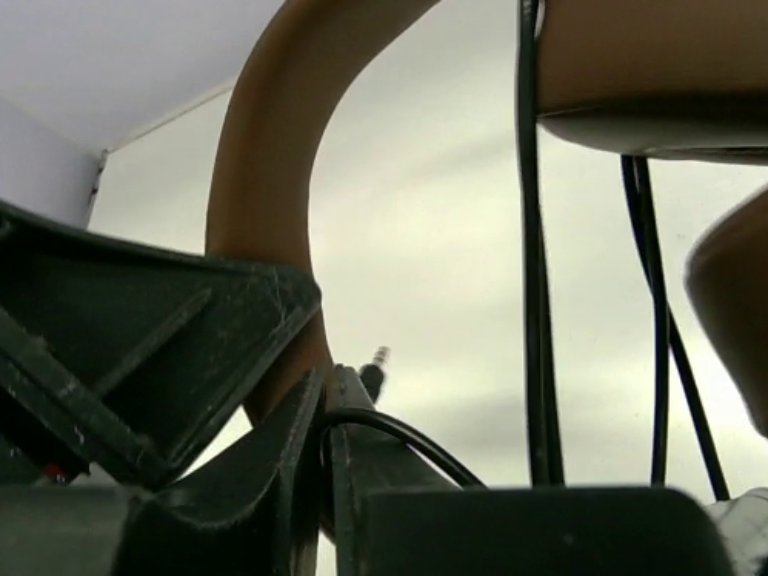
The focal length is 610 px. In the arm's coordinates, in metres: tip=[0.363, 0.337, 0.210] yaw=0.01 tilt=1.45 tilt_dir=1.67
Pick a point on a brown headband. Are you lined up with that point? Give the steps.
Brown headband: at (356, 5)
Going straight down, the gripper lands at: (574, 514)
Gap right in the image ≈ 0.036 m (measured parallel to the ground, though from here the point appears left of the landing spot)
Gap up in the image ≈ 0.077 m
Image right, in the arm's axes = (cos(yaw), sin(yaw)) = (cos(0.01), sin(0.01)) = (1.000, 0.010)
Image up, in the arm's axes = (-sin(yaw), cos(yaw)) = (-0.010, 1.000)
Move = gap right · image right + gap up · image up = 0.036 · (1.000, 0.010) + 0.077 · (-0.010, 1.000) = (0.035, 0.077) m
New position = tip + move = (0.363, 0.337) + (0.035, 0.077) = (0.398, 0.414) m
Length of the move = √(0.035² + 0.077²) = 0.085 m
Lined up (within 0.02 m)? 0.085 ≥ 0.02, so no
